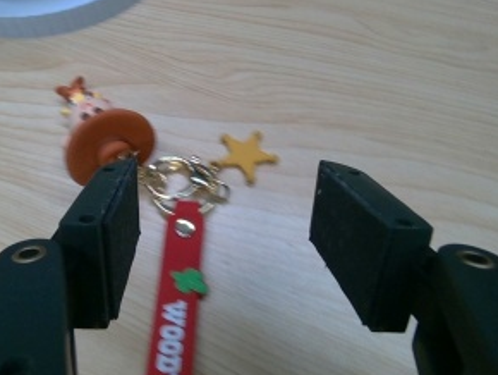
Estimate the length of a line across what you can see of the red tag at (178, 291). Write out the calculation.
True size ≈ 1.6 cm
Edge pixels: (159, 289), (200, 295)
Size in the image = √((200 − 159)² + (295 − 289)²) = 41 px
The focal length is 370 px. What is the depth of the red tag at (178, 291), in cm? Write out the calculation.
Depth = focal length × true size ÷ size in the image = 370 × 1.6 ÷ 41 = 14.4 cm
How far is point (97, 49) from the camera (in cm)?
22.9
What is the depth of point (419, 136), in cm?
18.9
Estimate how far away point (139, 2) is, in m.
0.253
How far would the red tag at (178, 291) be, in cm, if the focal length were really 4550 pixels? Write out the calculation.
Depth = focal length × true size ÷ size in the image = 4550 × 1.6 ÷ 41 = 177.6 cm
